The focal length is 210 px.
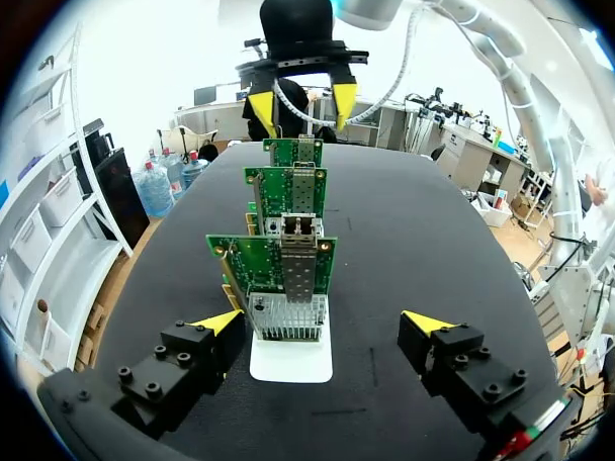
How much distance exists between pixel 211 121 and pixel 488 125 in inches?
155.76

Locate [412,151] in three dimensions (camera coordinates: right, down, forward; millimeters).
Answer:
(1255, -979, 2236)

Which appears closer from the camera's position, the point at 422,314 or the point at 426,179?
the point at 422,314

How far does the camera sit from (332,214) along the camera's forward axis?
1.189ft

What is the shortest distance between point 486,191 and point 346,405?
2.487 meters

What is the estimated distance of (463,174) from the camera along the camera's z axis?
5.054ft

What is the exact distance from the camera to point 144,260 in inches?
10.45

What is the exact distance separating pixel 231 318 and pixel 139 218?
5.968 feet

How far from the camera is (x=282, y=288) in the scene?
4.87 inches

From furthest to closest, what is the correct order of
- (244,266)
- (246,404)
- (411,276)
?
(411,276)
(246,404)
(244,266)

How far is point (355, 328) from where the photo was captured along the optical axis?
0.692 feet

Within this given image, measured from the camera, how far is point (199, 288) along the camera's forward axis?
0.789 ft

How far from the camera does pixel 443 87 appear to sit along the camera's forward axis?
1988mm

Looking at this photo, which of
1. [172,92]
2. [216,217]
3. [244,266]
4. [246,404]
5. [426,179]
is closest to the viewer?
[244,266]

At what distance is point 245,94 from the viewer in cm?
206.9

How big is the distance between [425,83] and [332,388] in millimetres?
3252

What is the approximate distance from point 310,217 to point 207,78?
3.445m

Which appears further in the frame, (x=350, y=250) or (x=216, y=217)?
(x=216, y=217)

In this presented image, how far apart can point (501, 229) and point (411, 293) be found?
2296mm

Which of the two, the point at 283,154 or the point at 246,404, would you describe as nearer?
the point at 246,404

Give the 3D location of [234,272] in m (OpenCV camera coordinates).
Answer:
(-0.042, 0.023, 0.114)

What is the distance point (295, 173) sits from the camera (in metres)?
0.151

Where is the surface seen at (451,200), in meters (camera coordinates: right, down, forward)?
(0.348, -0.076, 0.428)
